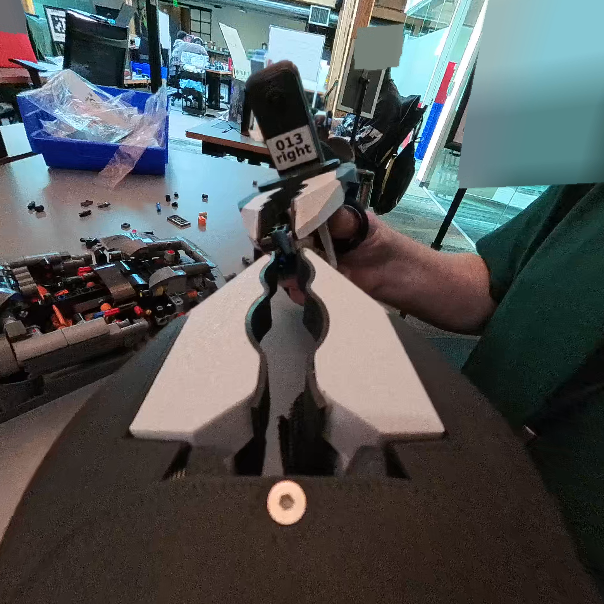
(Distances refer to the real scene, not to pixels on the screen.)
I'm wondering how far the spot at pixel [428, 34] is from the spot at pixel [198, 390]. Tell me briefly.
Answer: Just about 649.5 centimeters.
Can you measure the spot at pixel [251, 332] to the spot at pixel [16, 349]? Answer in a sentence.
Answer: It comes to 17.3 centimeters.
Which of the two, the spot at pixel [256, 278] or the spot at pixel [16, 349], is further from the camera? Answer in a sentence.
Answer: The spot at pixel [16, 349], it's more distant.
